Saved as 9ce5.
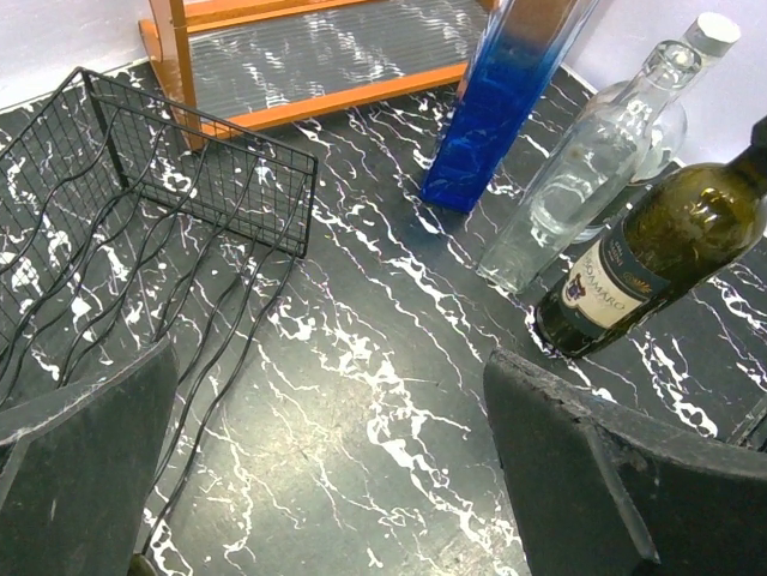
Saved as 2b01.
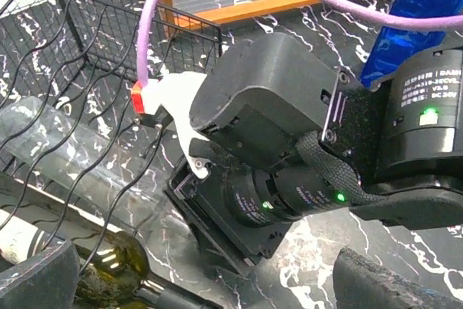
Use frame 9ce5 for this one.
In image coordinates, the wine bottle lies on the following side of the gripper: right.
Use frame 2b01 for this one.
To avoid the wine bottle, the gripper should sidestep right.
